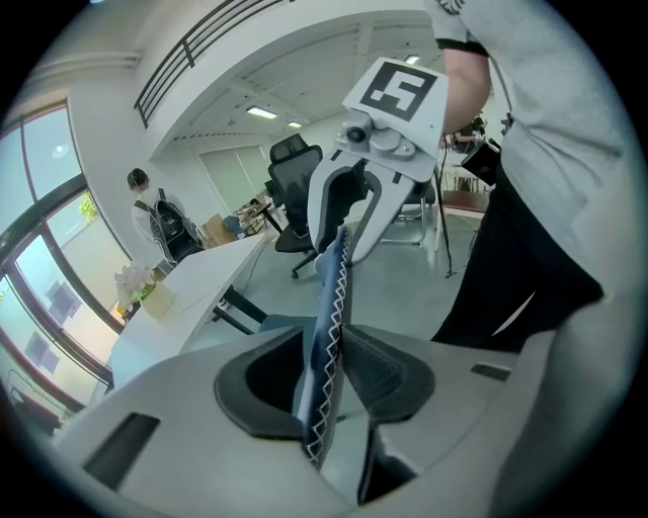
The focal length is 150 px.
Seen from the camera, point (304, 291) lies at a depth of 1356 millimetres.
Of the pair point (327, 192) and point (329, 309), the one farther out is point (327, 192).
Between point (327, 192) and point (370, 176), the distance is 47 millimetres.
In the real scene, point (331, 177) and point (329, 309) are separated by 130 millimetres, point to point.
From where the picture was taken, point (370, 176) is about 140 millimetres away.
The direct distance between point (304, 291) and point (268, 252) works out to 1197 millimetres.
